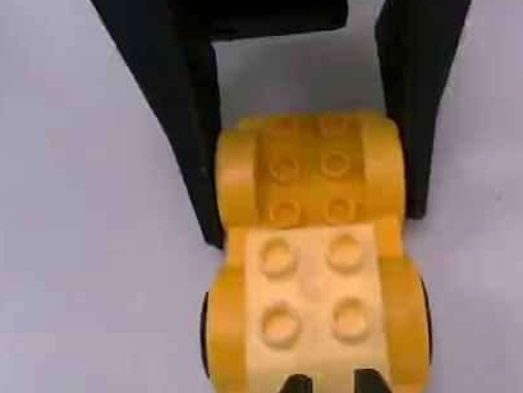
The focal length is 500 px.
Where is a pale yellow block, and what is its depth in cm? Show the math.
Pixel: (315, 312)
Endpoints: (245, 335), (384, 327)
Span in the image = √((384 − 245)² + (335 − 327)²) = 139 px
Real span ≈ 3.2 cm
Depth = focal length × real span / span in the image = 500 × 3.2 / 139 = 11.5 cm
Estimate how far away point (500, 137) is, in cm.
18.6
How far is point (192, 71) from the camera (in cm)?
13.8
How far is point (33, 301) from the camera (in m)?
0.16
